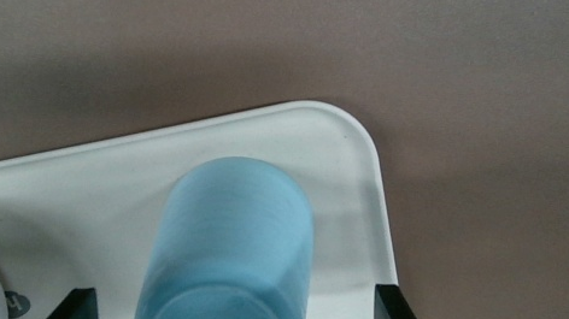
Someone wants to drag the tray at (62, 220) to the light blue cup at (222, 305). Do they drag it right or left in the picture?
Right.
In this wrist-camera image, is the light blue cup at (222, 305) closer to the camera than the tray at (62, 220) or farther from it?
Closer.
